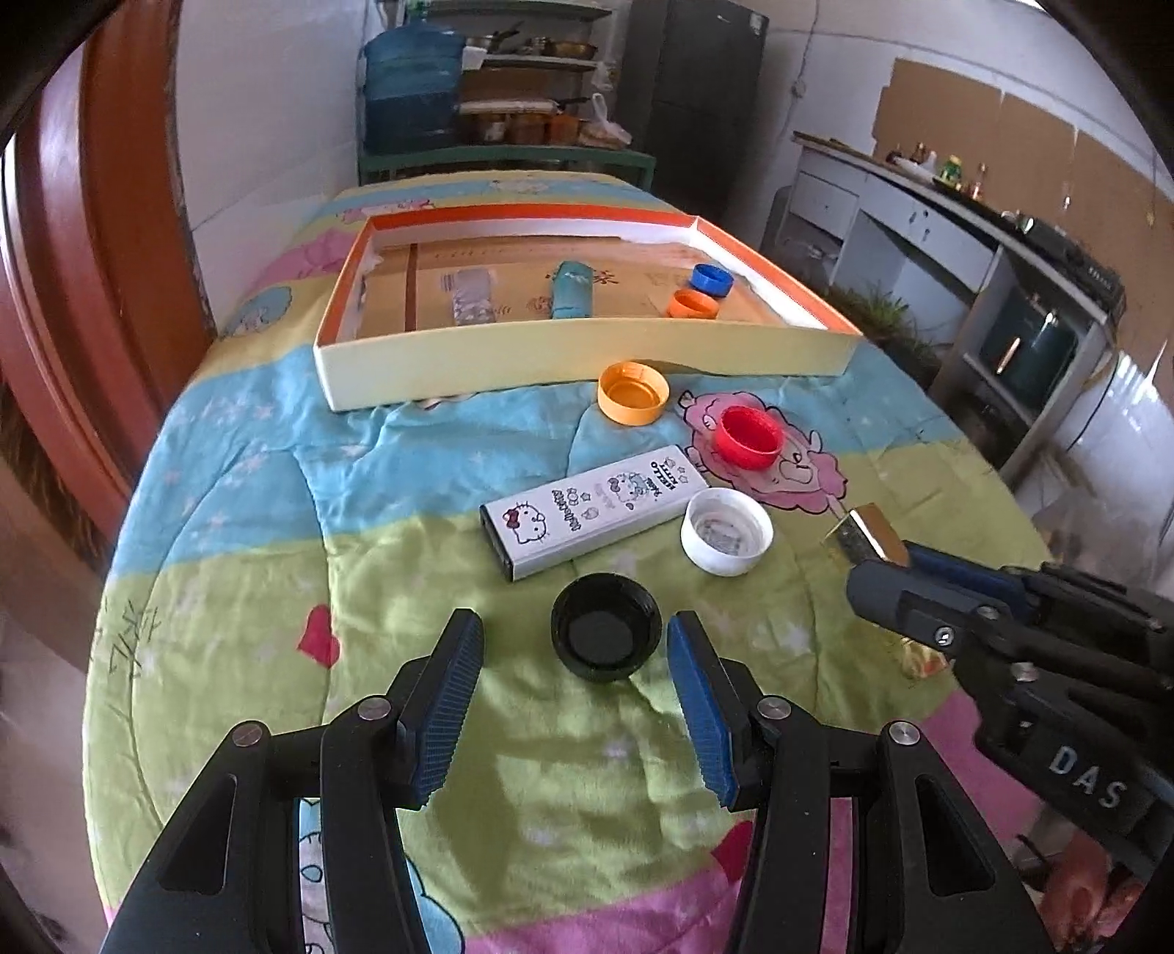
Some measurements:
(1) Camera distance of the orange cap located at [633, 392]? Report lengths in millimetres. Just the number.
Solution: 197
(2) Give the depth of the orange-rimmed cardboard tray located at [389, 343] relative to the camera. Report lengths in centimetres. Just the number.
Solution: 15.8
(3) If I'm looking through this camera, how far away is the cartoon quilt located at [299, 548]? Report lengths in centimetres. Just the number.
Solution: 13.0
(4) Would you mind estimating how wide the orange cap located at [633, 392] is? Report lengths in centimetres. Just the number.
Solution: 3.1
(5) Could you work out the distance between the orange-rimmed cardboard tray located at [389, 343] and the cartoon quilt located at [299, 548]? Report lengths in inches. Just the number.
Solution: 3.3
